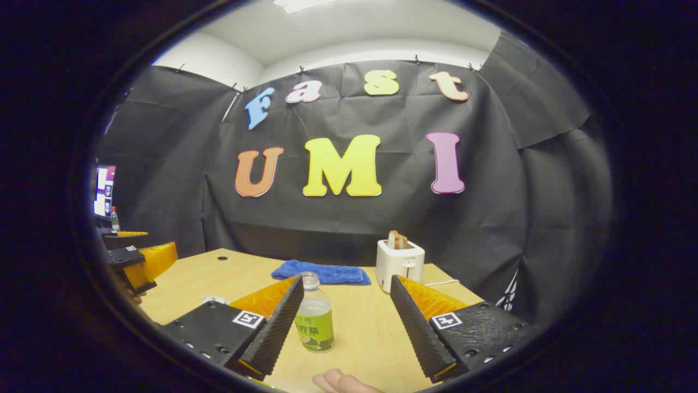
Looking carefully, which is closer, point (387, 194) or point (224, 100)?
point (387, 194)

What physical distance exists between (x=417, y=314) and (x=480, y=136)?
902mm

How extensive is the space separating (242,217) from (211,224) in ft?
1.260

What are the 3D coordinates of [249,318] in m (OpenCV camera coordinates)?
(-0.053, 0.069, 0.059)

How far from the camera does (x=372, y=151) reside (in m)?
0.754

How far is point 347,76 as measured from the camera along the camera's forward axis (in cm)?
85.2

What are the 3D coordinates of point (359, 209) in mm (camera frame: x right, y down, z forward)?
(37, 44, 743)

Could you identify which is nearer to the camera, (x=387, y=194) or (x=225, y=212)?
(x=387, y=194)

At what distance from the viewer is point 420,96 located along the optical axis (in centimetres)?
73.3

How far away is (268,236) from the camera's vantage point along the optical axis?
81.9 centimetres

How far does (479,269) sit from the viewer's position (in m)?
0.596

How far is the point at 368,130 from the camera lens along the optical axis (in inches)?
30.54

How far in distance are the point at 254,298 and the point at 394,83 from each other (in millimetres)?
1140

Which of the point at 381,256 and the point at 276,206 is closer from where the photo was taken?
the point at 381,256

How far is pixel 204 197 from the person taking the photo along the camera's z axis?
0.934 meters

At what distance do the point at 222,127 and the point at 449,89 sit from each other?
165.2 centimetres

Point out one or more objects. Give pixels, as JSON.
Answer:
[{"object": "uncapped clear water bottle", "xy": [315, 314]}, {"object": "square marker", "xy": [446, 321]}]

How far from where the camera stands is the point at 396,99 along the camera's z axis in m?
0.767
